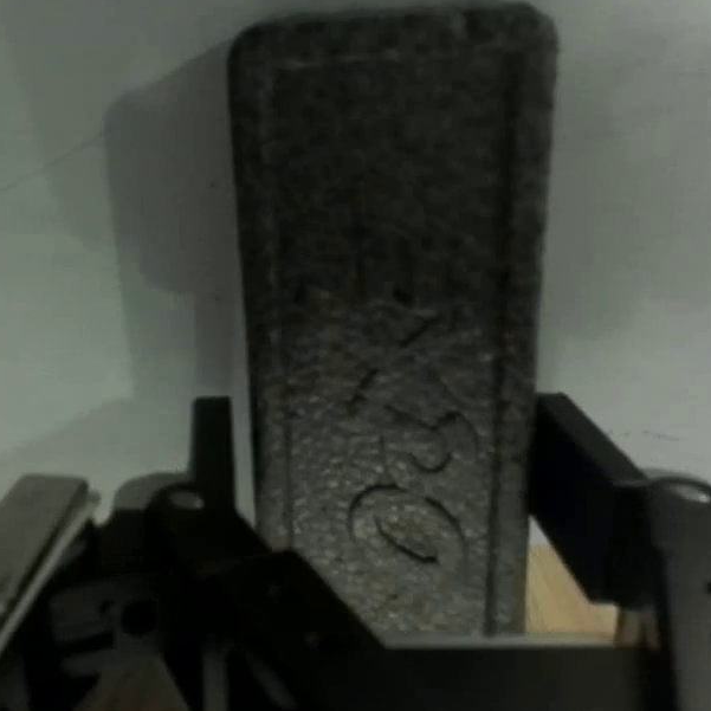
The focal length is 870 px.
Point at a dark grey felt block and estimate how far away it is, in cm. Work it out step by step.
Location: (389, 104)
Edges: (247, 318), (536, 318)
Span in the image = 536 - 247 = 289 px
Physical span ≈ 5.0 cm
Depth = focal length * physical span / span in the image = 870 * 5.0 / 289 = 15.1 cm
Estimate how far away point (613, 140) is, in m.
0.159
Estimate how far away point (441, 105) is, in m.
0.140
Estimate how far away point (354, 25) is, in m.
0.139
